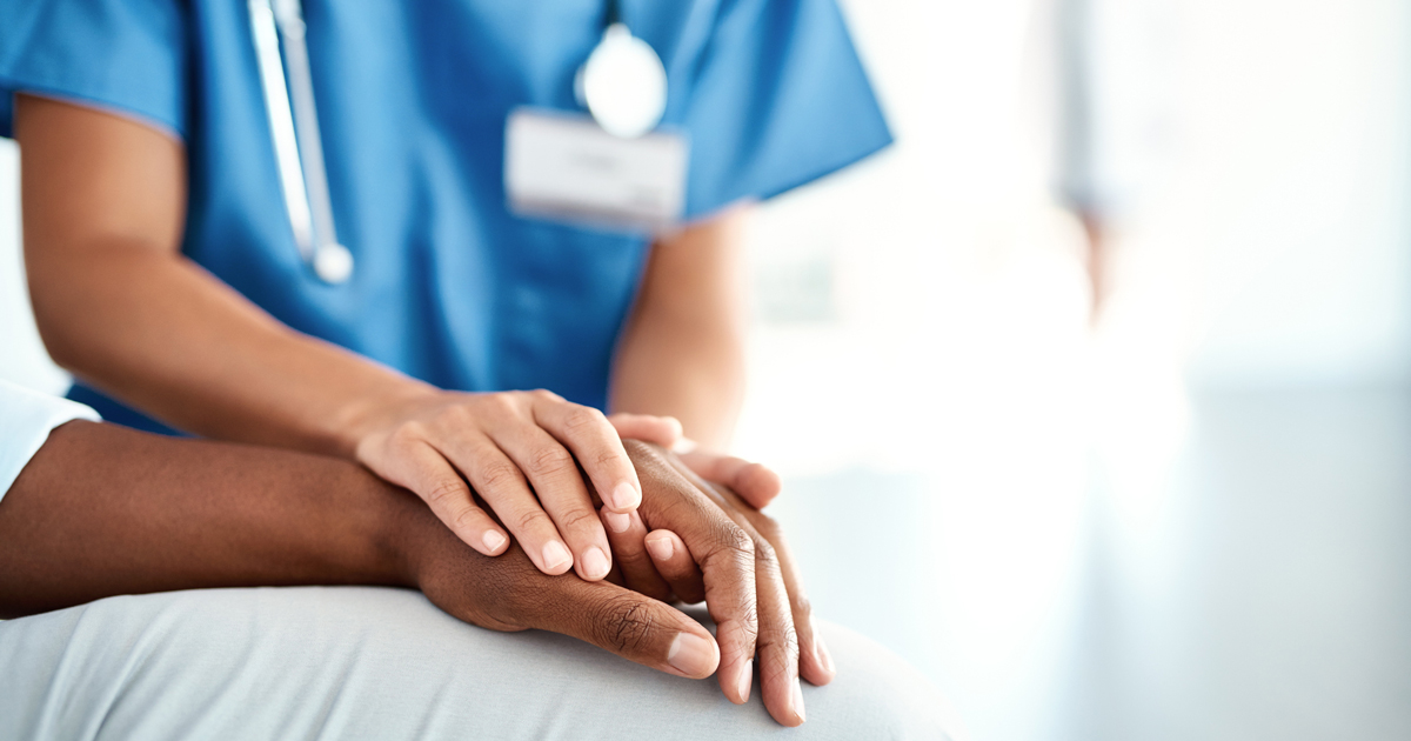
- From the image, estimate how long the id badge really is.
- 8.3 cm.
